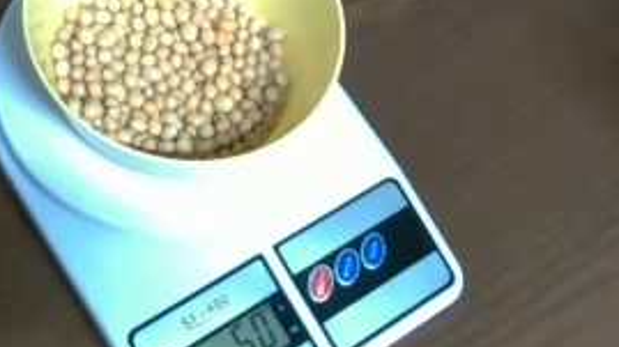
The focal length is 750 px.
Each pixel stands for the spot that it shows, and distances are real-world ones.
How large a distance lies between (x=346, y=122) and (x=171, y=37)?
88 millimetres

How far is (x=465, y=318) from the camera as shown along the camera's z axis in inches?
14.09

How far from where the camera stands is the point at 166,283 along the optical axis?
11.68 inches

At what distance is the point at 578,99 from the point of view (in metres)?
0.427

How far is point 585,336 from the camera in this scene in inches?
14.71

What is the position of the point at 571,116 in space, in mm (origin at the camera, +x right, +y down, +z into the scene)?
(131, -28, 422)

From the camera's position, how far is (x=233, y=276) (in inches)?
12.10

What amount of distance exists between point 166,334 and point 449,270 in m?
0.131

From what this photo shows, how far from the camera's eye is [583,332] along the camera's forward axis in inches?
14.72

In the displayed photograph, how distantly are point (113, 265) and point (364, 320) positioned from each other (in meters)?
0.109

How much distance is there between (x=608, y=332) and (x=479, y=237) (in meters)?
0.074

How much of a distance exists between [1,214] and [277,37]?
0.141 m

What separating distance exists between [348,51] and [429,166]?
7.1 centimetres

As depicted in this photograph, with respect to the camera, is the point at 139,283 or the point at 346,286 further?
the point at 346,286

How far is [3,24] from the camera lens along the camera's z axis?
1.011 feet

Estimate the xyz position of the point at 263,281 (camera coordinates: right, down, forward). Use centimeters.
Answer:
(-2.0, 4.5, 31.2)

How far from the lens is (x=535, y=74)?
1.396 ft

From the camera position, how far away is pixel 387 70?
0.399m

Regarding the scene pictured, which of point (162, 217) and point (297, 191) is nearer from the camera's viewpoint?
point (162, 217)

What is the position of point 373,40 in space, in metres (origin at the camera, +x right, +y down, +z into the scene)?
(0.030, -0.067, 0.403)
